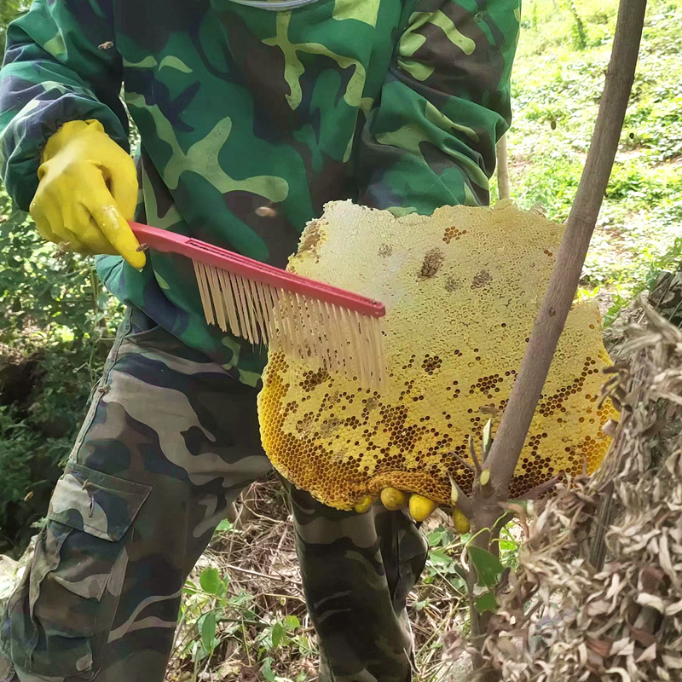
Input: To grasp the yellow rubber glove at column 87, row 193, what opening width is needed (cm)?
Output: 11.8 cm.
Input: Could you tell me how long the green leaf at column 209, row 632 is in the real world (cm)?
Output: 5.9 cm.
